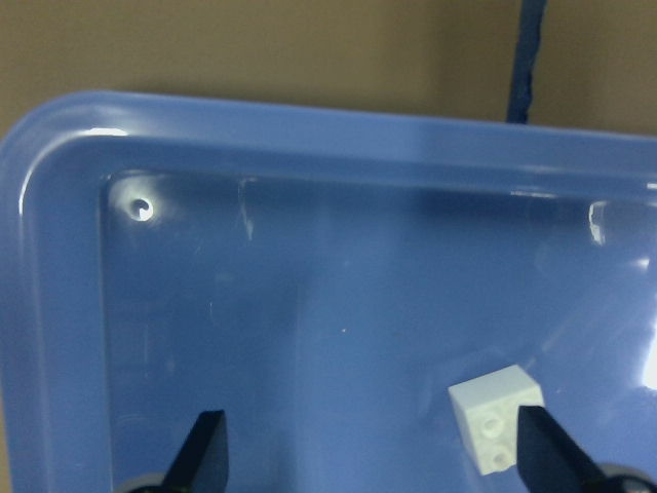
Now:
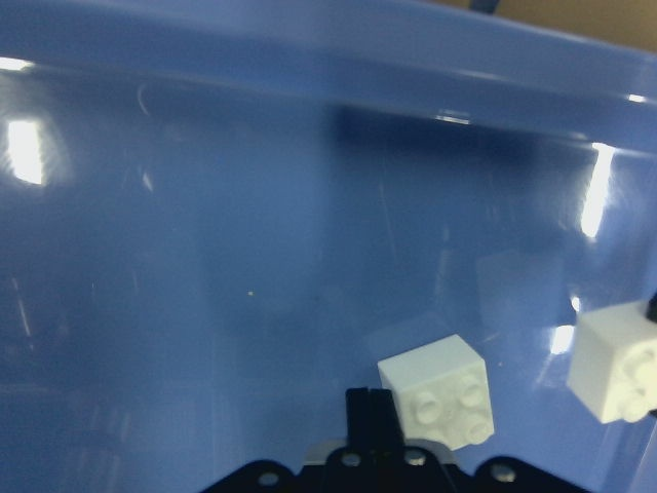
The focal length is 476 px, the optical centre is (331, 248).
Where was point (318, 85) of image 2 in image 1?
[400, 175]
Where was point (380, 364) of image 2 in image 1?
[450, 389]
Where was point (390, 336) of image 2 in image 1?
[460, 365]
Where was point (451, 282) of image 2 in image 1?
[511, 321]
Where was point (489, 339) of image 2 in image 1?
[547, 368]
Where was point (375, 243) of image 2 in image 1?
[445, 290]
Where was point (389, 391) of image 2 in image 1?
[459, 411]
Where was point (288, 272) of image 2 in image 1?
[376, 313]
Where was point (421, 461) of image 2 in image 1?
on the gripper
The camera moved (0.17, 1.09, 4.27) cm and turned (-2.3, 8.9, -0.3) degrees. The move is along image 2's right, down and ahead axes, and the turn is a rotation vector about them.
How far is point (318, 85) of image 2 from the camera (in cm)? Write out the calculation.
In image 1: (400, 175)
Lens distortion: small
Without the rotation = (400, 175) rotated by (2.3, -8.9, 0.3) degrees = (326, 156)
Shift in y = 156 - 85 = 71 px
Pixels from centre = 156 - 248 = -92 px
Depth = (focal length · move down - pixels from centre · move ahead) / shift = (476 · 1.09 - (-92) · 4.27) / 71 = (518.84 - (-392.84)) / 71 = 911.68 / 71 = 12.8 cm
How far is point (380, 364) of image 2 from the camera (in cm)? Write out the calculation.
In image 1: (450, 389)
Lens distortion: small
Without the rotation = (450, 389) rotated by (2.3, -8.9, 0.3) degrees = (372, 366)
Shift in x = 372 - 380 = -8 px, too small to triangulate
Estimated depth ≈ 16.9 cm
